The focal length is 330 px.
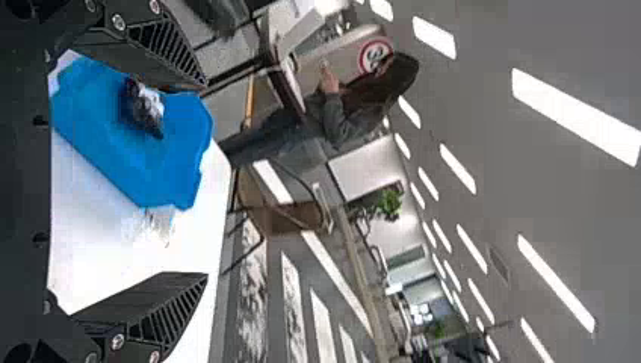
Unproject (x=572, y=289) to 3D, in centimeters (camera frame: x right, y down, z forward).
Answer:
(258.2, 114.5, 339.7)

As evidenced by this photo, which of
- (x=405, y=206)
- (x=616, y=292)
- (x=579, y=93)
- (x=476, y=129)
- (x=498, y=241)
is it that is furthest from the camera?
(x=405, y=206)

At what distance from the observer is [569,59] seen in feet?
7.634

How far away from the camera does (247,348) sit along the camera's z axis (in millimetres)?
2044

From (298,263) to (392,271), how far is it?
4611 millimetres

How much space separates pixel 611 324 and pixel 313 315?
279.8 centimetres

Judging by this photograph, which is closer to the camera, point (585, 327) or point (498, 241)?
point (585, 327)

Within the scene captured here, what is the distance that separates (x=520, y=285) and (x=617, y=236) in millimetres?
2297

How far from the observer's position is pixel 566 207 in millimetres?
3024

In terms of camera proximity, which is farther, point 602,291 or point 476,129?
point 476,129

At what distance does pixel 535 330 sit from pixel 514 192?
2206 mm

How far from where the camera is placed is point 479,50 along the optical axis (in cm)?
340.6

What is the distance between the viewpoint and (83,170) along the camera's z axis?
430mm

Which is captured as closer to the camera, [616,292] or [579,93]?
[579,93]

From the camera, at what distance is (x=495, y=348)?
6.079 m

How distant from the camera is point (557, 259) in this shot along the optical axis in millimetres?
3463

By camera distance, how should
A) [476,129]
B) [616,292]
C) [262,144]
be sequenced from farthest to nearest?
[476,129] → [616,292] → [262,144]

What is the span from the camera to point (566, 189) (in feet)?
9.602

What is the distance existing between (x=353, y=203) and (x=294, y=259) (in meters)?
4.999

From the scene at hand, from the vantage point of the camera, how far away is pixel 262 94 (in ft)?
15.401

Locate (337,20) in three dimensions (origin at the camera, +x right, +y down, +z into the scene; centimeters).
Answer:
(27.2, -339.1, 693.2)

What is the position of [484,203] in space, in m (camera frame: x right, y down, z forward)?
(2.332, 0.340, 4.782)

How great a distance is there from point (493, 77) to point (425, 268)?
17.828 ft
